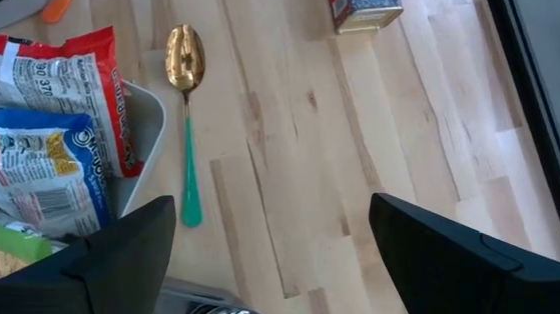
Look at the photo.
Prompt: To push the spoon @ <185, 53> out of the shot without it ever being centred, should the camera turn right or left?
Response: Right

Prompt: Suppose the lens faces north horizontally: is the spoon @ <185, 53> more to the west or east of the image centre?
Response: West

